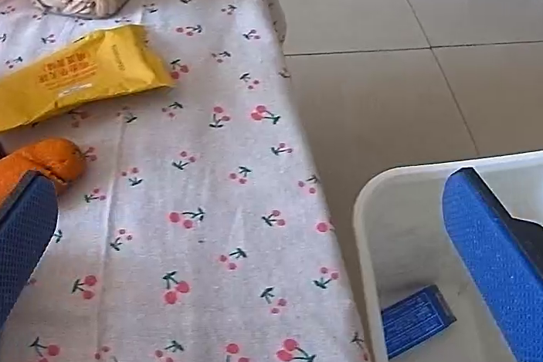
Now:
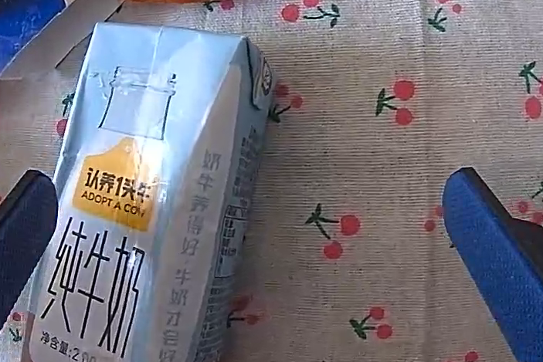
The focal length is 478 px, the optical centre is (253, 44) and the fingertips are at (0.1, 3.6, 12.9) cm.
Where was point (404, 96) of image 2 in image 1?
[89, 284]
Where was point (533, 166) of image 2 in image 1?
[166, 331]
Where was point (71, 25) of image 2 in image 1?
out of view
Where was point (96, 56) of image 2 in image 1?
out of view
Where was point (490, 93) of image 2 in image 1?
[142, 287]
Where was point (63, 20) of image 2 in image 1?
out of view
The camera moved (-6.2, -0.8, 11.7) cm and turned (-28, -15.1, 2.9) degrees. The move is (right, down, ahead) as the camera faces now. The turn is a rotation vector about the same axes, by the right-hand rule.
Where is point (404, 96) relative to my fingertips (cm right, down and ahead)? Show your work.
Same point in image 1: (89, 284)
Lens distortion: too large to triangulate
Depth by eye ≈ 13.8 cm
Right of the camera ≈ 4.5 cm
Down from the camera ≈ 1.6 cm
From the fingertips = (right, down, depth) - fingertips = (4.5, 1.6, 13.8) - (0.1, 3.6, 12.9) = (4.4, -2.0, 0.9) cm
Between the fingers? maybe
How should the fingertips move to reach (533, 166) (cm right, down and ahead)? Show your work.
Same point in image 1: (166, 331)
Lens distortion: too large to triangulate
Depth by eye ≈ 12.2 cm
Right of the camera ≈ 8.4 cm
Down from the camera ≈ 3.7 cm
From the fingertips = (right, down, depth) - fingertips = (8.4, 3.7, 12.2) - (0.1, 3.6, 12.9) = (8.3, 0.1, -0.7) cm
Between the fingers? no
